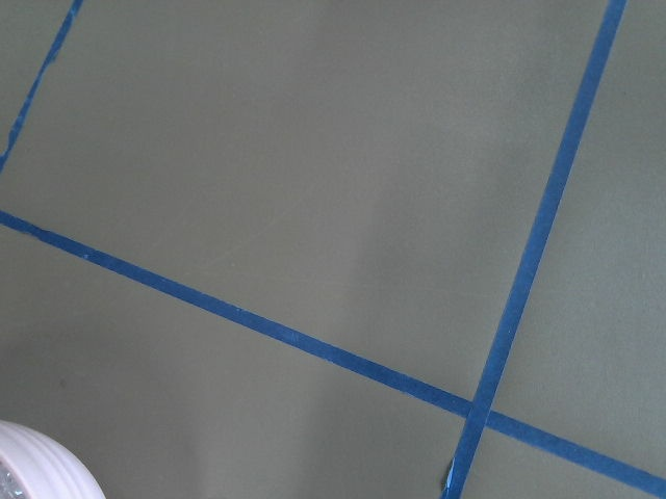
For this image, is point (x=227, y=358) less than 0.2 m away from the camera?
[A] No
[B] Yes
A
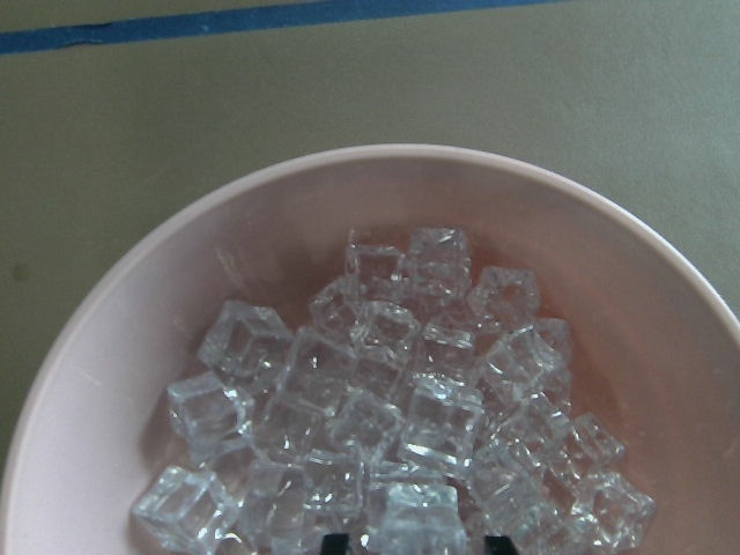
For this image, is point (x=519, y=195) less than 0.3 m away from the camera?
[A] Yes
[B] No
A
